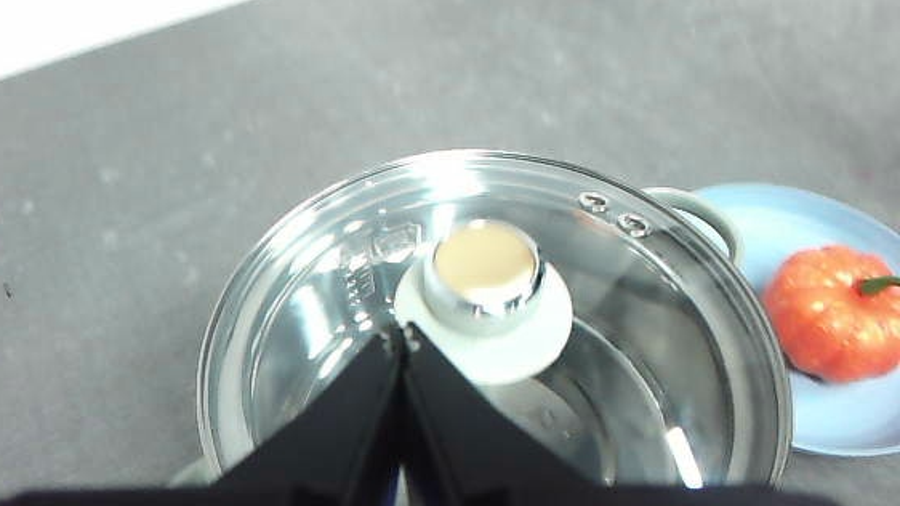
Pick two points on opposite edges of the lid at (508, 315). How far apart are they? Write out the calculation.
True size ≈ 24.2 cm
Edge pixels: (219, 306), (768, 324)
Size in pixels = sqrt((768 - 219)^2 + (324 - 306)^2) = 549 px
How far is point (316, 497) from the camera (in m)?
0.066
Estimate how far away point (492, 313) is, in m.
0.262
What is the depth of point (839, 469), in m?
0.409
